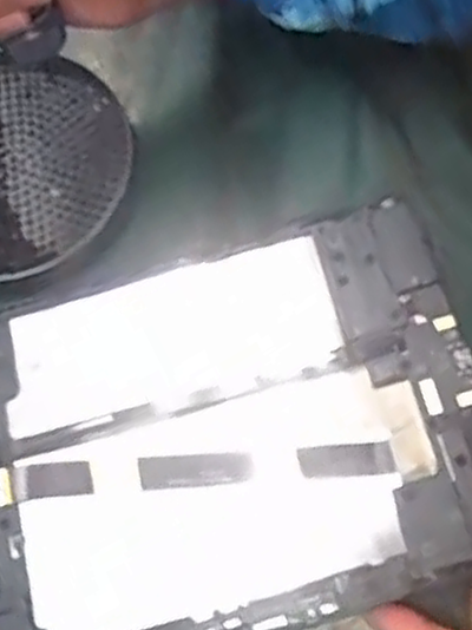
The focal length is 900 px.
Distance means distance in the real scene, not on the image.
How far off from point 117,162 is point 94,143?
1.5cm

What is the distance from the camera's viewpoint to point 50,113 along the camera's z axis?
0.426 meters

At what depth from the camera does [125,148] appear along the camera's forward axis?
0.414 meters

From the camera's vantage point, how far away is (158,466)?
13.91 inches

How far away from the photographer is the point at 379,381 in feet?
1.146

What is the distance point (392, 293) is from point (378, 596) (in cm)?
11.4

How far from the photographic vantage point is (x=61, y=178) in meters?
0.416

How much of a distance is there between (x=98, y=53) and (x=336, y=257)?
0.539 feet

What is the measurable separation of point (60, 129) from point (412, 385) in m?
0.204

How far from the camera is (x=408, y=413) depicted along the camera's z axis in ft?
1.123

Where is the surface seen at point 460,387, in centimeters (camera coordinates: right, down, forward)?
(8.6, 2.8, 34.1)

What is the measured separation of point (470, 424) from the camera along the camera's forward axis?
0.336 metres

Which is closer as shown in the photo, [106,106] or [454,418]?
[454,418]

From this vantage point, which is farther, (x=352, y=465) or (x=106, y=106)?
(x=106, y=106)

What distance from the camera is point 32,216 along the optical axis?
1.351 feet

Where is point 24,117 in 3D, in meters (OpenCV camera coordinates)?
(-0.100, -0.093, 0.426)

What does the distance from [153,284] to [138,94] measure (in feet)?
0.328

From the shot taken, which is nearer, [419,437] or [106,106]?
[419,437]

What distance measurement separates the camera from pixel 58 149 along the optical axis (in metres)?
0.420

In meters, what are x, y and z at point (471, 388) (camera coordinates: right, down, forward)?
(0.089, 0.028, 0.340)

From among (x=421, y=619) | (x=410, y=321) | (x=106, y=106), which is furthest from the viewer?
(x=106, y=106)

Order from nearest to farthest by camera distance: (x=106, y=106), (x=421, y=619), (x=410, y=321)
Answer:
1. (x=421, y=619)
2. (x=410, y=321)
3. (x=106, y=106)

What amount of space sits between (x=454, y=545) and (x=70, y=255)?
0.663 ft
